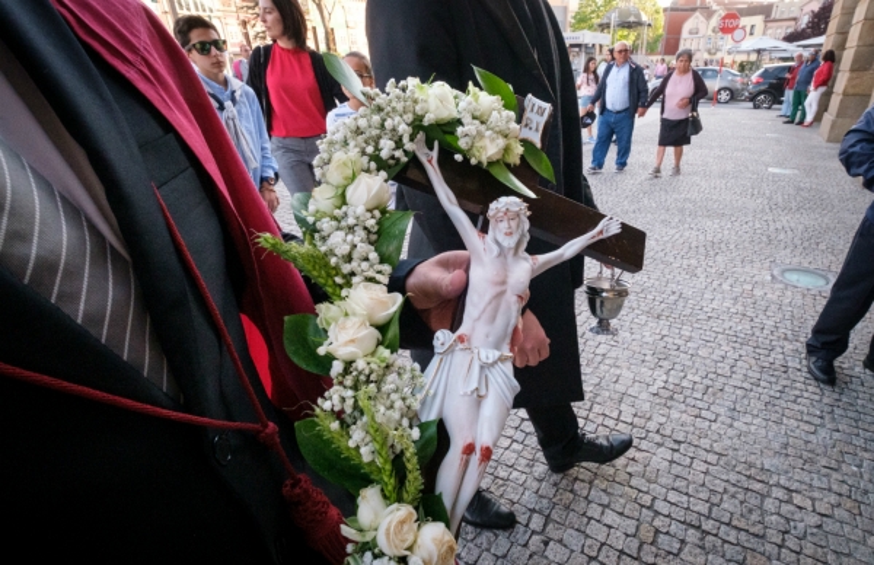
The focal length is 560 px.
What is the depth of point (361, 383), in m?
0.756
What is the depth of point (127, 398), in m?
0.649
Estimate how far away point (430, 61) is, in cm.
108.1
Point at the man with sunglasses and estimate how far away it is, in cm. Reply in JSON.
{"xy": [230, 102], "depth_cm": 224.0}
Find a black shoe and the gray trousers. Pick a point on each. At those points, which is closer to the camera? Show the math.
Black shoe: at (593, 450), depth ≈ 161.7 cm
Gray trousers: at (296, 162), depth ≈ 281.0 cm
Depths: 161.7 < 281.0
Closer to the camera: black shoe
